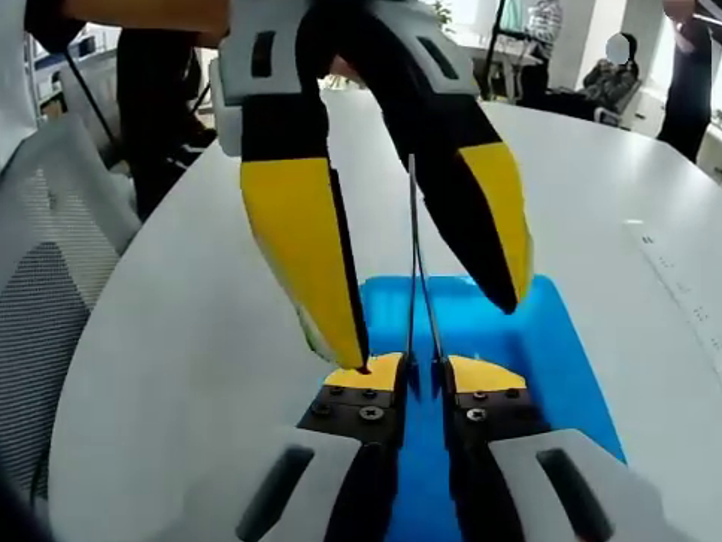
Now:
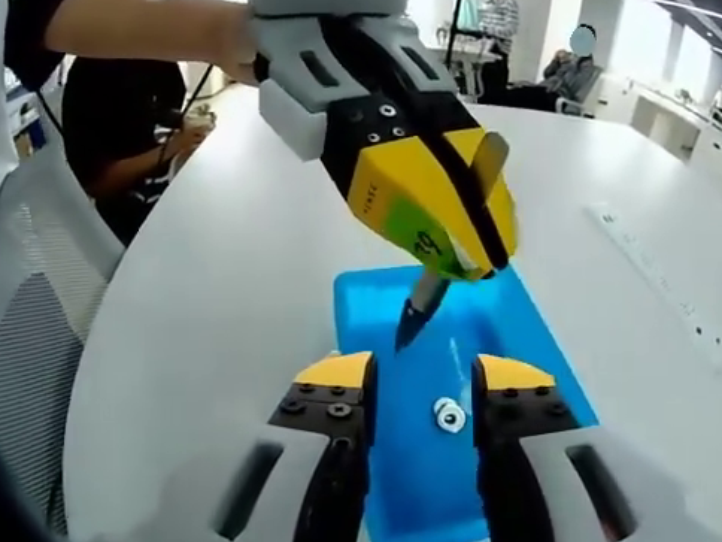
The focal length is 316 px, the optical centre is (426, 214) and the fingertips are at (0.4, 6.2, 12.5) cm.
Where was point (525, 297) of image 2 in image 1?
[566, 320]
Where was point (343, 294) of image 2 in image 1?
[374, 302]
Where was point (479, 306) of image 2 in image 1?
[513, 323]
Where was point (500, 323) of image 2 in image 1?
[533, 342]
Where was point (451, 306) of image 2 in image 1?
[482, 321]
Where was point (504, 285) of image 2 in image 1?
[542, 304]
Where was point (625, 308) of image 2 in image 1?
[659, 337]
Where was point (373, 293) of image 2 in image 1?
[405, 302]
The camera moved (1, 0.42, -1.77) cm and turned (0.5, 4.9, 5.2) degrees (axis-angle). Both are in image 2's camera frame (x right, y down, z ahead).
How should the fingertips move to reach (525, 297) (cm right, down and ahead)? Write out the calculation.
In image 1: (566, 320)
Lens distortion: too large to triangulate
Estimated depth ≈ 19.3 cm
Right of the camera ≈ 6.5 cm
Down from the camera ≈ 5.4 cm
From the fingertips = (right, down, depth) - fingertips = (6.5, 5.4, 19.3) - (0.4, 6.2, 12.5) = (6.1, -0.8, 6.8) cm
Is that point where the fingertips would close? no
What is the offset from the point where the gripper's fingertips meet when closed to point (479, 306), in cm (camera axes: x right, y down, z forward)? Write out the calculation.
In image 1: (513, 323)
Lens distortion: too large to triangulate
Estimated depth ≈ 23.3 cm
Right of the camera ≈ 4.1 cm
Down from the camera ≈ 7.1 cm
From the fingertips = (right, down, depth) - fingertips = (4.1, 7.1, 23.3) - (0.4, 6.2, 12.5) = (3.7, 0.9, 10.8) cm
Is that point where the fingertips would close? no
